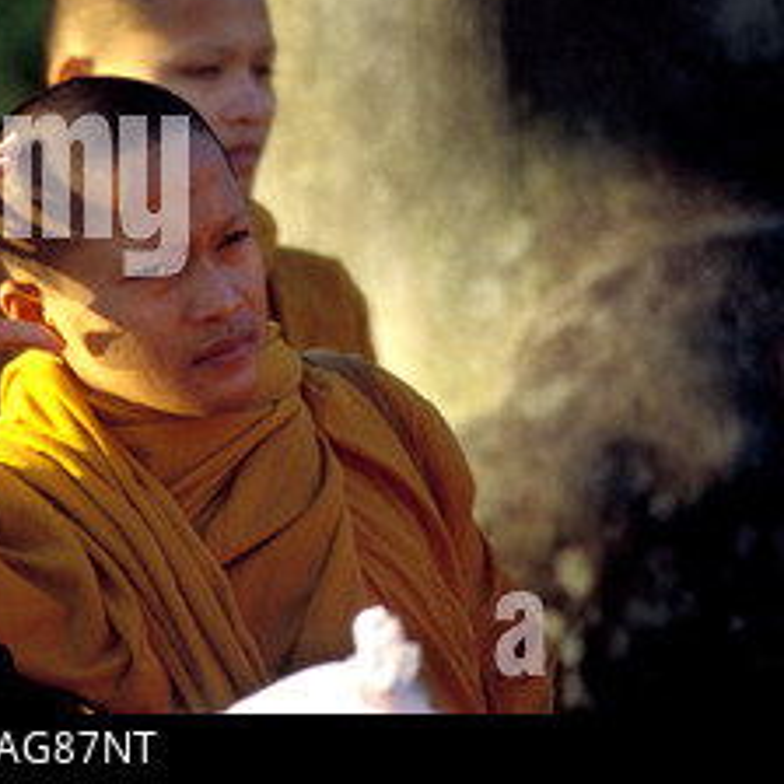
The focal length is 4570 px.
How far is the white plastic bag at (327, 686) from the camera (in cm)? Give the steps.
Opposite edges: (225, 712), (436, 712)
Real size ≈ 19.3 cm
Size in the image = 436 - 225 = 211 px
Distance = focal length × real size / size in the image = 4570 × 19.3 / 211 = 418.0 cm
